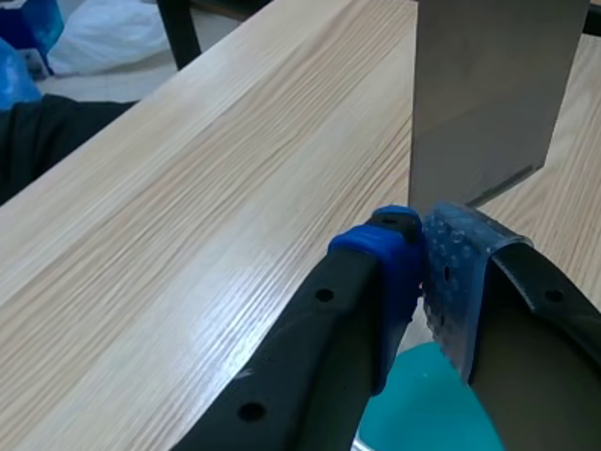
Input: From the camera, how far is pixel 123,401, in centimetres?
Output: 31.0
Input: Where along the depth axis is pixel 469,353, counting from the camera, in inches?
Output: 4.2
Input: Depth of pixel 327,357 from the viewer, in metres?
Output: 0.078
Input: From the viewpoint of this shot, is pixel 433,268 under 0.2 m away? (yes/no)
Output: yes
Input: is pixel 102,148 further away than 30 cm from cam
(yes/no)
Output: yes
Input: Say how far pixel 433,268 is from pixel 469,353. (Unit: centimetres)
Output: 1.9
